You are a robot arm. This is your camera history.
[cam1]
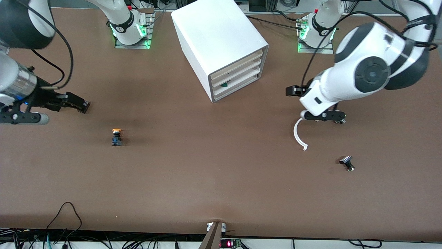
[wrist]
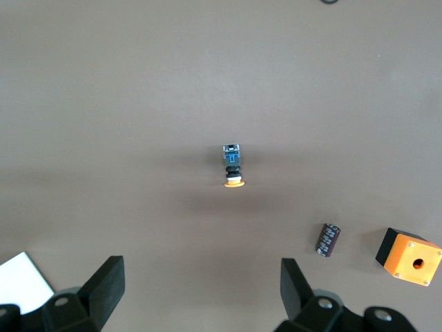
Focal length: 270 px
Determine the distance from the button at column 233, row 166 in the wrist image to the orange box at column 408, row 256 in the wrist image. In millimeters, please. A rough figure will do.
Estimated: 369 mm.
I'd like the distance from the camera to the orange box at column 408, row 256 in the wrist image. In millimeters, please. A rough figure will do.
Estimated at 497 mm.
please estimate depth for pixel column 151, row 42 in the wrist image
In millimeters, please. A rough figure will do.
493 mm, roughly.
